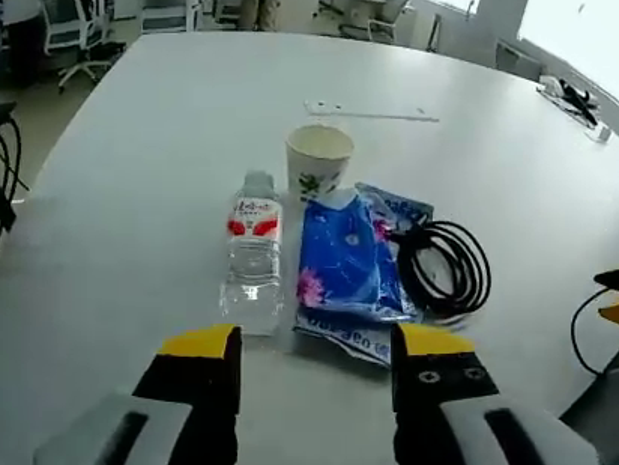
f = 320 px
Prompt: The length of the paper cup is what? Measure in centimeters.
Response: 8.4

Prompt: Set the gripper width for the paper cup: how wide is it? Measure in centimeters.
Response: 5.9

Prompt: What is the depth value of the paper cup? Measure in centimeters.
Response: 34.6

